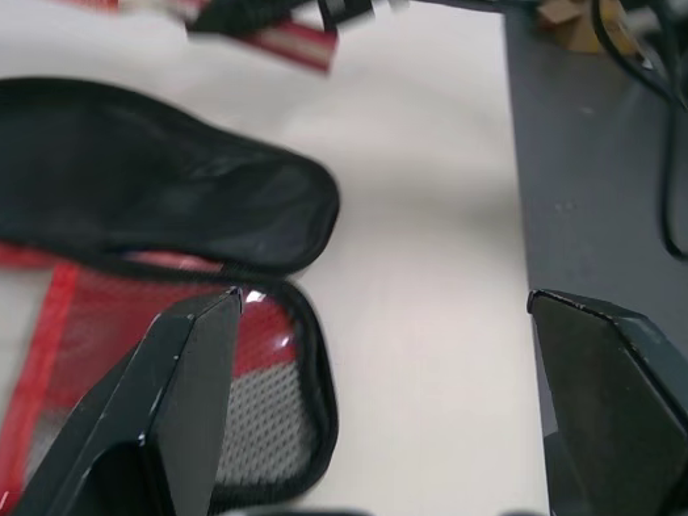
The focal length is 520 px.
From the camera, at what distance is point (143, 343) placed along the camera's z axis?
0.072 metres

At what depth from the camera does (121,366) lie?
0.225 ft

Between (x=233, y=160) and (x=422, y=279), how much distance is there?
142mm

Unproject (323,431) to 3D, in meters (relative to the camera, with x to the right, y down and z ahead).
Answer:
(-0.008, 0.069, 0.205)

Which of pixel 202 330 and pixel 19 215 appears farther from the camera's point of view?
pixel 19 215

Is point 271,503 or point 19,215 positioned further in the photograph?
point 19,215

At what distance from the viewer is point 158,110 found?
1.179 feet

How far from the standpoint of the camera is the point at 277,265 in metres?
0.269

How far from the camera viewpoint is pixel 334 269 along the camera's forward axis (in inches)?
10.79

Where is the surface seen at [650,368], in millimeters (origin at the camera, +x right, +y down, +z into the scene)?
(41, 15, 68)

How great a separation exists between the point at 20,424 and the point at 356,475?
0.420 feet

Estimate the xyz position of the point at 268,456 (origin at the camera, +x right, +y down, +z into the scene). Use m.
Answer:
(-0.029, 0.075, 0.196)

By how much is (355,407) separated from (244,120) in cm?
24.2

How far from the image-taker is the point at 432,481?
0.643 feet

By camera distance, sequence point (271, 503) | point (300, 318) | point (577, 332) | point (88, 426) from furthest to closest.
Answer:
point (300, 318), point (271, 503), point (577, 332), point (88, 426)

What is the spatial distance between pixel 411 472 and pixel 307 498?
0.134 ft

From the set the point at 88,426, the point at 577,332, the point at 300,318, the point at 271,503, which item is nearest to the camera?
the point at 88,426

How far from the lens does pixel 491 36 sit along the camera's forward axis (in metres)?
0.538

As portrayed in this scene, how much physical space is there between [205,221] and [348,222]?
0.081 metres

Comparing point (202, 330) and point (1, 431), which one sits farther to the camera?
point (1, 431)

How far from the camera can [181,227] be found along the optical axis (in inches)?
10.97

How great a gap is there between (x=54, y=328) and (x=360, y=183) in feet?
0.628

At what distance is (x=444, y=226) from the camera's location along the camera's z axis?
30.9cm
